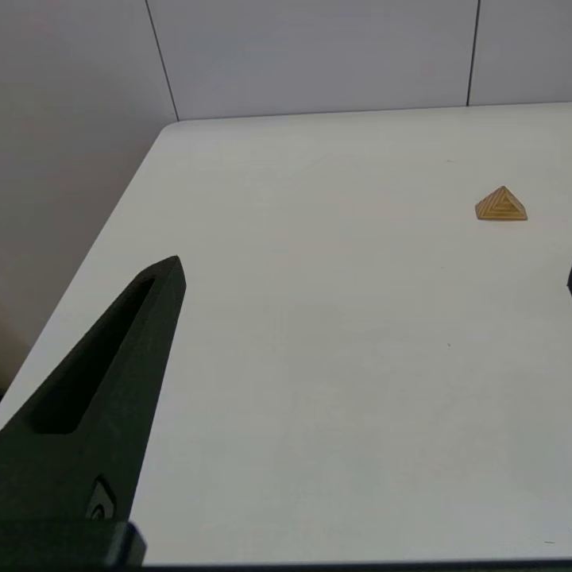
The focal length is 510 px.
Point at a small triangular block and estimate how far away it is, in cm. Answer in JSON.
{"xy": [500, 207], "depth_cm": 49.5}
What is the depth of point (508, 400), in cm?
34.0
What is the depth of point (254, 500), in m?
0.295
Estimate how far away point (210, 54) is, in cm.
64.6
